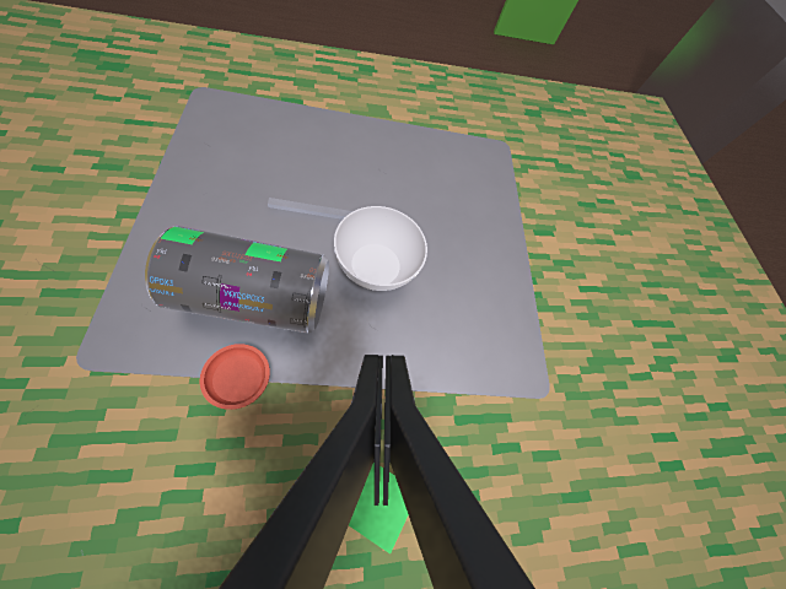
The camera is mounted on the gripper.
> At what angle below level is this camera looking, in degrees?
63
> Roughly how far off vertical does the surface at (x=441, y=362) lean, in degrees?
90
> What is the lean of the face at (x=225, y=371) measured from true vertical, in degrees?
90
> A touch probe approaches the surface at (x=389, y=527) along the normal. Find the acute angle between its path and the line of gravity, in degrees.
0
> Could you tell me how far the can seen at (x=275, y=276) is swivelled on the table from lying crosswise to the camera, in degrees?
7
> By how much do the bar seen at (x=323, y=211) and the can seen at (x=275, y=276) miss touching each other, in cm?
7.1
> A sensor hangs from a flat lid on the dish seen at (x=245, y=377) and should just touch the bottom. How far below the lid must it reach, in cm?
0.9
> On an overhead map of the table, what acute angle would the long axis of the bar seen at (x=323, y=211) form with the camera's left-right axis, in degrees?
3
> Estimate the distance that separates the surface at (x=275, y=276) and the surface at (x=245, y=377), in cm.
9.0
